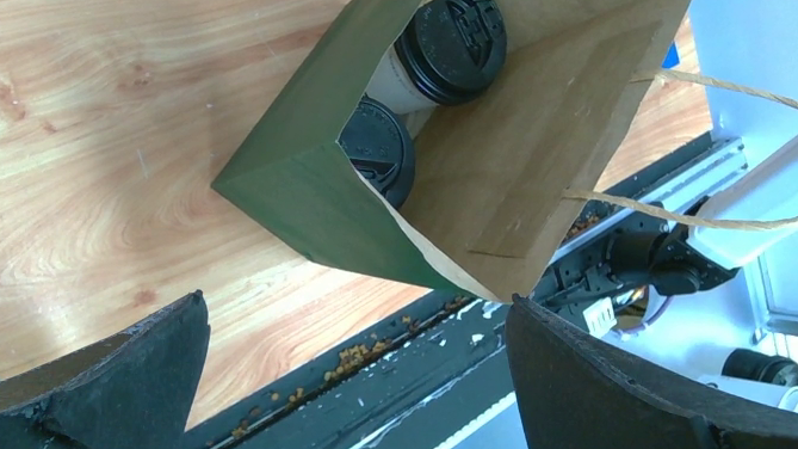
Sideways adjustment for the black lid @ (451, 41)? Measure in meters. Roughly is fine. Right 0.06 meters.
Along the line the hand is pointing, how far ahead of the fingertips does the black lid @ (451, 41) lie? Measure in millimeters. 245 millimeters.
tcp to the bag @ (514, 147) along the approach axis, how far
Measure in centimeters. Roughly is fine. 15 centimeters.
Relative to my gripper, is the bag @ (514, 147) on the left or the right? Right.
